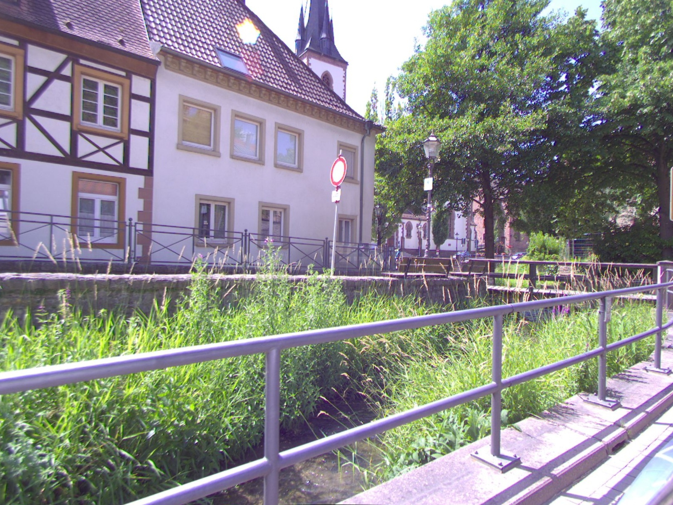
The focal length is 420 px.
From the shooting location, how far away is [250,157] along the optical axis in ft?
47.7

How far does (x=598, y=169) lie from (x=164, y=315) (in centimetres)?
2062

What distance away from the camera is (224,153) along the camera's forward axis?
1368cm

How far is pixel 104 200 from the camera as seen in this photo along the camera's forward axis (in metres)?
11.5

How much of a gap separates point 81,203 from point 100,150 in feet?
4.83

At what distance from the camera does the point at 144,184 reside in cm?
1193

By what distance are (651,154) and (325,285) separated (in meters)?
22.6

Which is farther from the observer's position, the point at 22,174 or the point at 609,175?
the point at 609,175

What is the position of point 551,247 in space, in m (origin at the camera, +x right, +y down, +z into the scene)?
(14.06, -0.31, 27.41)

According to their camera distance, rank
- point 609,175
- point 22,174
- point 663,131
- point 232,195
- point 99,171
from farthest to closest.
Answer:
point 609,175, point 663,131, point 232,195, point 99,171, point 22,174

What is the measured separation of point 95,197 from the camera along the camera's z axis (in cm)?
1127

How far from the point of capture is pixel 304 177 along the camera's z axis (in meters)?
16.1

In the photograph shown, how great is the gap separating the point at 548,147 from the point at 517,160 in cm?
136

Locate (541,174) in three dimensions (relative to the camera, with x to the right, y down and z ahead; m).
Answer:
(10.58, -3.86, 21.53)

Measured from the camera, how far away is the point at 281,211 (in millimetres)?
15546

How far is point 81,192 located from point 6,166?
167cm

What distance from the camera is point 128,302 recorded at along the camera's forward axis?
5349 millimetres

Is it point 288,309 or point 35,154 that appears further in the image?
point 35,154

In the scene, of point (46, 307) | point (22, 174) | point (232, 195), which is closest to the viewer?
point (46, 307)

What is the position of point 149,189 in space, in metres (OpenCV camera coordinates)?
(-5.40, -1.76, 12.03)

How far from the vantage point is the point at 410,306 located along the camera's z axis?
7859 mm

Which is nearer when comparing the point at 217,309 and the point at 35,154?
the point at 217,309

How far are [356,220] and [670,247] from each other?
13.7 metres
